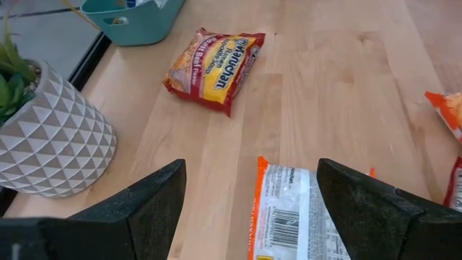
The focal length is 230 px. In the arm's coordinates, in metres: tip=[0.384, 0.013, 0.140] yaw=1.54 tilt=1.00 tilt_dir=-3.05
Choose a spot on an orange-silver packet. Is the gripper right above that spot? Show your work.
Orange-silver packet: pixel (296, 217)
Spot straight below the gripper: (269, 232)
Gap right in the picture ≈ 0.024 m
Gap up in the picture ≈ 0.011 m
Picture right, in the arm's axes = (cos(yaw), sin(yaw)) = (cos(1.54), sin(1.54)) = (0.031, 1.000)
Picture up, in the arm's axes = (-sin(yaw), cos(yaw)) = (-1.000, 0.031)
Move = gap right × picture right + gap up × picture up = 0.024 × (0.031, 1.000) + 0.011 × (-1.000, 0.031) = (-0.010, 0.024) m
Target = tip + move = (0.384, 0.013) + (-0.010, 0.024) = (0.374, 0.037) m
Length of the move = √((-0.010)² + 0.024²) = 0.026 m
Lined up (within 0.02 m)? 0.026 ≥ 0.02, so no
